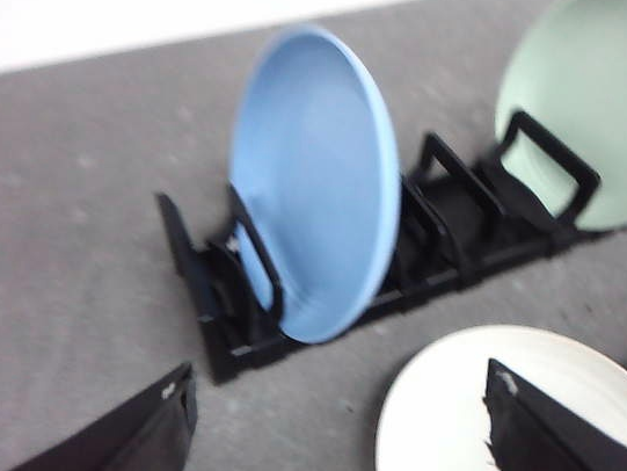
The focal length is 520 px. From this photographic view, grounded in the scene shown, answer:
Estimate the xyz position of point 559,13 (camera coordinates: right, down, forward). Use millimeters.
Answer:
(214, -194, 457)

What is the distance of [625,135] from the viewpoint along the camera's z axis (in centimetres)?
43.4

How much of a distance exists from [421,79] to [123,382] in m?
0.48

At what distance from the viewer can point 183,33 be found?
692mm

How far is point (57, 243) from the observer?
0.46m

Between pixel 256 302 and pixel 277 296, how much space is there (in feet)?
0.17

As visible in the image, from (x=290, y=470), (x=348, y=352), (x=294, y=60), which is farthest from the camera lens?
(x=348, y=352)

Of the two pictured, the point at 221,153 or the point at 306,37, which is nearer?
the point at 306,37

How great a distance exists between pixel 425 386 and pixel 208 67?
1.571 feet

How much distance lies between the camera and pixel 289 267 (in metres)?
0.40

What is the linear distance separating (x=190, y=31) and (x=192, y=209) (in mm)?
313

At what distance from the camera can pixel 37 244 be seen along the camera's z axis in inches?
18.26

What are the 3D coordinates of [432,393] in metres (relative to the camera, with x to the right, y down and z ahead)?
(0.082, 0.109, 0.356)

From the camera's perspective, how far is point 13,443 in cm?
34.6

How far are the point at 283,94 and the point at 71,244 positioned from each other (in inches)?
8.90

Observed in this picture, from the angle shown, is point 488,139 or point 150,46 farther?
point 150,46

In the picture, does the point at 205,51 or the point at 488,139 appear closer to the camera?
the point at 488,139

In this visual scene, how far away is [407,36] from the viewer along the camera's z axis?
718 mm

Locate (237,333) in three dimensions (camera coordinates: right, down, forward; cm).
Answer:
(-5.6, 7.1, 38.5)

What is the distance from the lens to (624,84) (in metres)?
0.43

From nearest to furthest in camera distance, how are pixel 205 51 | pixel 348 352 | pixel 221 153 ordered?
pixel 348 352, pixel 221 153, pixel 205 51

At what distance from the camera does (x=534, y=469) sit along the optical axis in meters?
0.09

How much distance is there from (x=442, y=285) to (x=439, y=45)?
1.364ft
